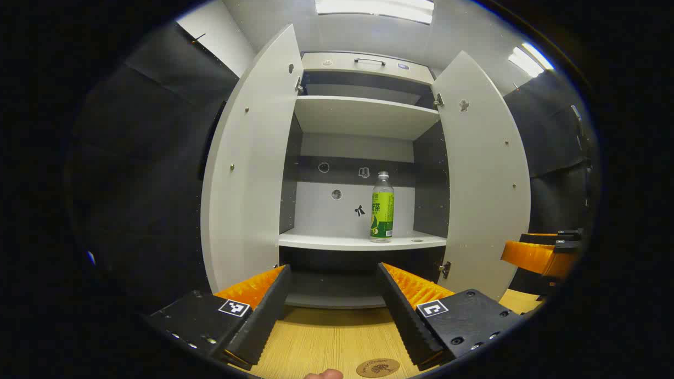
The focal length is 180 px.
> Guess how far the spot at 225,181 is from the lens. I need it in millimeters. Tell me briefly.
The distance from the camera to the spot at 225,181 is 172 mm.
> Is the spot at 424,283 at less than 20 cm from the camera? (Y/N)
Y
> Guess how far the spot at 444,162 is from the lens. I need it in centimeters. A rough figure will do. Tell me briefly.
The spot at 444,162 has a depth from the camera of 45 cm.
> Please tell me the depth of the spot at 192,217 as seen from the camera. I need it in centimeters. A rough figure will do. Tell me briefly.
The depth of the spot at 192,217 is 60 cm.
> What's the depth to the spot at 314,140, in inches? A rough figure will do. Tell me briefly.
The distance from the camera to the spot at 314,140 is 26 in.
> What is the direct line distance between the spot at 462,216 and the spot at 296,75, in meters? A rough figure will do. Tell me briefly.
The real-world distance between the spot at 462,216 and the spot at 296,75 is approximately 0.63 m.
